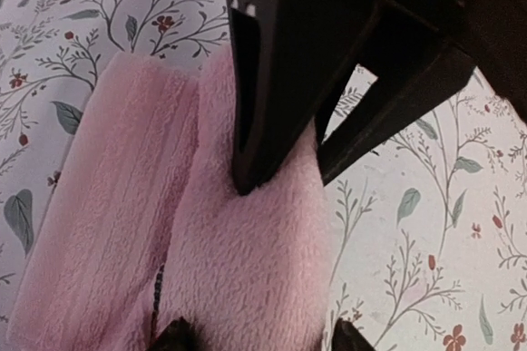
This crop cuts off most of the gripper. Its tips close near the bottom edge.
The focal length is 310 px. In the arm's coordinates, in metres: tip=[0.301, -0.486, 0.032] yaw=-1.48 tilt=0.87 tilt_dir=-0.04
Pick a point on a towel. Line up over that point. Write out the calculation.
Towel: at (247, 273)
Where the gripper would land: (260, 335)
Offset right in the image ≈ -0.006 m
Offset up in the image ≈ 0.020 m
Image right, in the arm's axes = (cos(yaw), sin(yaw)) = (cos(-1.48), sin(-1.48)) = (0.091, -0.996)
Image up, in the arm's axes = (-sin(yaw), cos(yaw)) = (0.996, 0.091)
Move = offset right * image right + offset up * image up = -0.006 * (0.091, -0.996) + 0.020 * (0.996, 0.091) = (0.019, 0.008) m
New position = tip + move = (0.301, -0.486) + (0.019, 0.008) = (0.320, -0.478) m
Length of the move = sqrt(0.019^2 + 0.008^2) = 0.021 m
Lined up before moving (within 0.02 m)? 0.021 >= 0.02, so no
